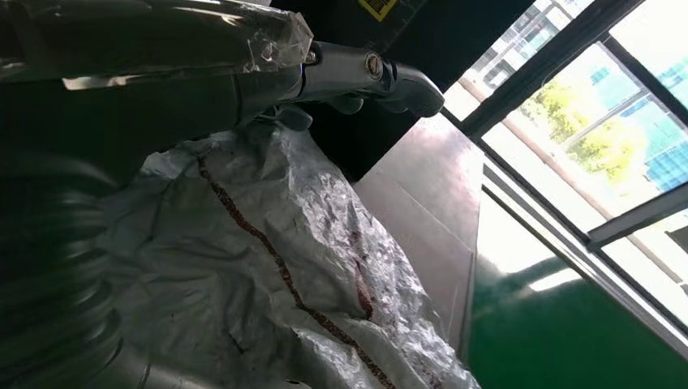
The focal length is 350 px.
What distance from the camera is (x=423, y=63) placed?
0.827 feet

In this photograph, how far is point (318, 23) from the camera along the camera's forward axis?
0.260 meters

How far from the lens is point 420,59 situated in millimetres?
250

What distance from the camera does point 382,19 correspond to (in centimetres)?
24.3
